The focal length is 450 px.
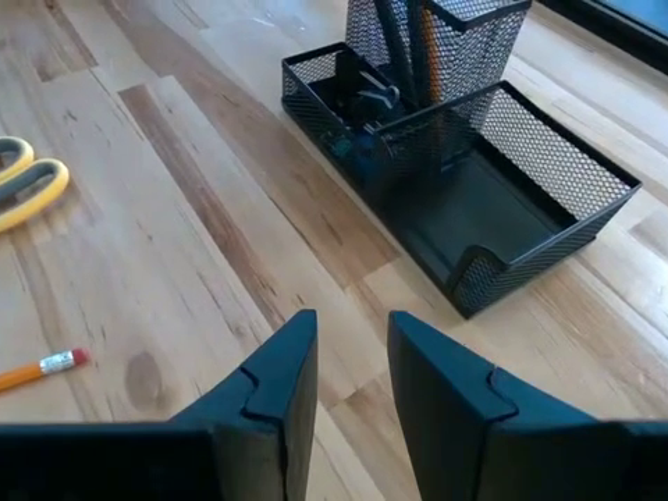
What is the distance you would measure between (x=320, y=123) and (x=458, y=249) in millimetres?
120

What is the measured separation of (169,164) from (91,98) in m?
0.10

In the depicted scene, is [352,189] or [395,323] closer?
[395,323]

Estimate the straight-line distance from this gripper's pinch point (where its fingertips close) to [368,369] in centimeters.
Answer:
12.1

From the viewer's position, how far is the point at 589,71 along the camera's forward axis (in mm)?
390

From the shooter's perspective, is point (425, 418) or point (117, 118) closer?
point (425, 418)

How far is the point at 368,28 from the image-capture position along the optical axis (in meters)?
0.29

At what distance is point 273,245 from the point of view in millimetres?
261

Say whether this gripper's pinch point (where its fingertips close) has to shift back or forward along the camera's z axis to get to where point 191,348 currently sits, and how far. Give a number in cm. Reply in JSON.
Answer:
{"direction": "forward", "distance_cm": 11.2}

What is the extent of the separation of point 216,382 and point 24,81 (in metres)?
0.29

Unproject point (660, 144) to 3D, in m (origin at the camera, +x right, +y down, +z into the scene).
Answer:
(0.241, -0.079, 0.341)

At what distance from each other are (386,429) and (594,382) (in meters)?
0.11

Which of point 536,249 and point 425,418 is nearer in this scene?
point 425,418

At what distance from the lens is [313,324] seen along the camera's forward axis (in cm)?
9.5

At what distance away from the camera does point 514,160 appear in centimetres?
30.5

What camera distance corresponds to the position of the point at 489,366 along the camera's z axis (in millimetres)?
77

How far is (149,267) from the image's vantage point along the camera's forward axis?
0.25 m

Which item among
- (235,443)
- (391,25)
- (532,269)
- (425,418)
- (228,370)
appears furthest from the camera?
(391,25)

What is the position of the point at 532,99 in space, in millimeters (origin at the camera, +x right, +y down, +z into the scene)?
(156, -119, 361)

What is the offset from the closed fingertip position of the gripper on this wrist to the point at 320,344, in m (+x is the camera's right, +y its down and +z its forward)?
(-0.013, 0.028, 0.119)

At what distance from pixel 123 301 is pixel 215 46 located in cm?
24.3

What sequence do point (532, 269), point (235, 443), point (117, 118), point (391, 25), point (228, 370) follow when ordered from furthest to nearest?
point (117, 118) → point (391, 25) → point (532, 269) → point (228, 370) → point (235, 443)

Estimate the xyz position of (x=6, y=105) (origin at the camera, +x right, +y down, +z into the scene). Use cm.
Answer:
(-23.5, -10.4, 31.4)

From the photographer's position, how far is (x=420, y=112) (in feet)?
0.87

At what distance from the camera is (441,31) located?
24.5 centimetres

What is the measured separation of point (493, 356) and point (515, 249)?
7.3 centimetres

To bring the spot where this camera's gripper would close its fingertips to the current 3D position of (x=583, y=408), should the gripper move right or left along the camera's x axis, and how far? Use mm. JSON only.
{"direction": "right", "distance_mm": 115}
